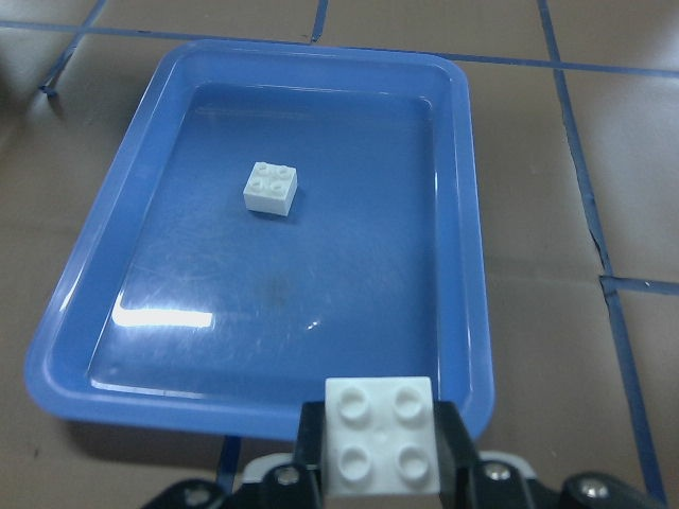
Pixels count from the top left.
<question>To grasp the block near (270, 190), what opening width is needed? Answer in mm.</question>
<answer>About 36 mm, judging by the image.</answer>
